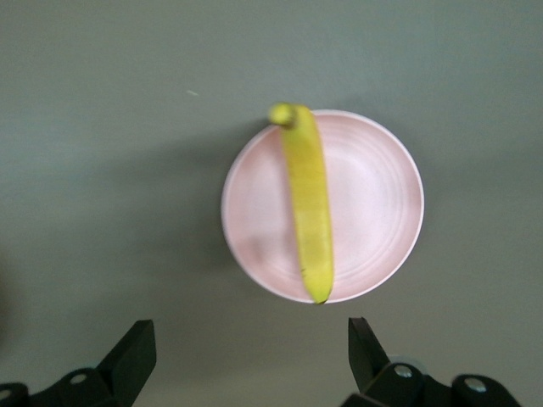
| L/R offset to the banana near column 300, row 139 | right: 36 millimetres |
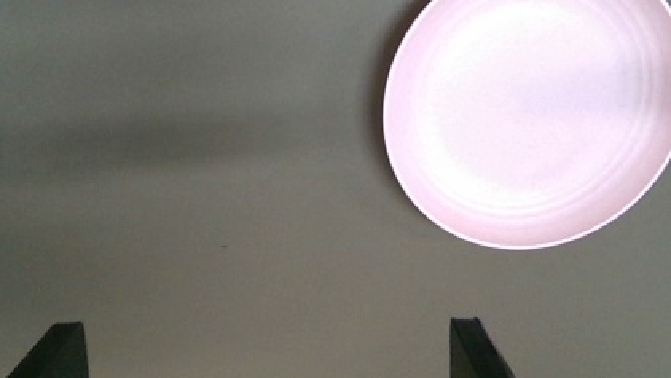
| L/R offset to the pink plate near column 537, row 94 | right: 163 millimetres |
